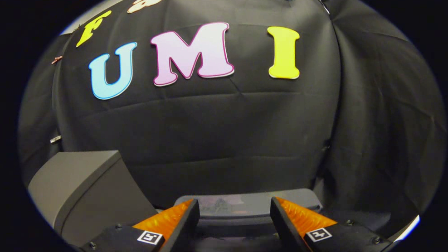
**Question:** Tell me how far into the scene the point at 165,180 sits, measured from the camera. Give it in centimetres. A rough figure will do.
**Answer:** Roughly 74 cm

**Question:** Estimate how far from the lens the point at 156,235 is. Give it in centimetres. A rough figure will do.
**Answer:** Roughly 6 cm

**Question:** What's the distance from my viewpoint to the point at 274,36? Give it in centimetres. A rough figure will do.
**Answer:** Roughly 54 cm

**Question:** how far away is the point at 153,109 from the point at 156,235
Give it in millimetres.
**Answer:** Roughly 664 mm

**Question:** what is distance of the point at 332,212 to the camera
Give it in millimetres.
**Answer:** Roughly 566 mm

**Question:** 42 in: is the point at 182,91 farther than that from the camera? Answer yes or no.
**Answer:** No

